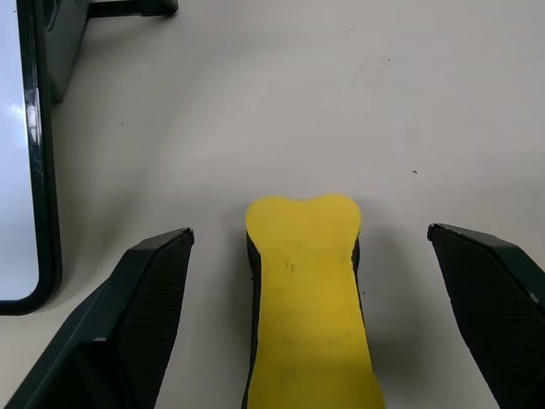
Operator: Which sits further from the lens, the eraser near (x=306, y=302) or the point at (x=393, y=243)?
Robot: the point at (x=393, y=243)
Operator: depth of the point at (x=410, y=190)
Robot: 13.0 centimeters
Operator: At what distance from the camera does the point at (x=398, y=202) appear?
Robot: 12.8 centimeters
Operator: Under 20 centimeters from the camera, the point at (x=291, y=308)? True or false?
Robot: true
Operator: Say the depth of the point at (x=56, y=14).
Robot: 14.4 centimeters
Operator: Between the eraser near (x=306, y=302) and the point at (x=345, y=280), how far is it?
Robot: 1.3 centimeters
